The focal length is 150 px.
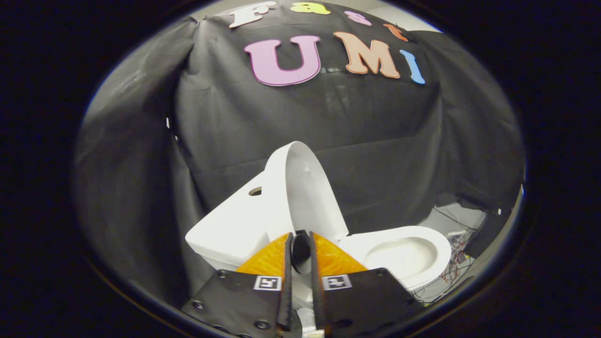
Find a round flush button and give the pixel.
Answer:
[255, 191]

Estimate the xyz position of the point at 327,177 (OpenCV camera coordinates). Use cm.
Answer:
(10.3, 1.0, 64.9)

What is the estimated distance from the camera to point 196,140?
18.77 inches

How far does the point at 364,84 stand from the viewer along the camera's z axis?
53.1cm

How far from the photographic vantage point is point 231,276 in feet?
0.198

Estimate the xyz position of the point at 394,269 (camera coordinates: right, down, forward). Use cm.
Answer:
(33.7, 40.4, 38.9)

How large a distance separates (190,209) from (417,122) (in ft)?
4.008

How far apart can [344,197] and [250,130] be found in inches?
20.73

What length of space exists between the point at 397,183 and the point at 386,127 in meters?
0.362

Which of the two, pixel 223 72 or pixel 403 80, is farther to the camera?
pixel 403 80

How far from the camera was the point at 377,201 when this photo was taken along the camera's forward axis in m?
0.749

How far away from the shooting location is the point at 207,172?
0.523m

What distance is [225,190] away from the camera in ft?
1.832

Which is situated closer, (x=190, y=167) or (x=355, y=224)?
(x=190, y=167)

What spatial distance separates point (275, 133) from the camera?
21.73 inches

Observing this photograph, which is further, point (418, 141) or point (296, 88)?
point (418, 141)

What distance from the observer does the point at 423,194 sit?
0.805 m

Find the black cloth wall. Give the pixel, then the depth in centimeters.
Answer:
(329, 136), 60.0 centimeters

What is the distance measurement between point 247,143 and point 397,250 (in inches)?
28.62
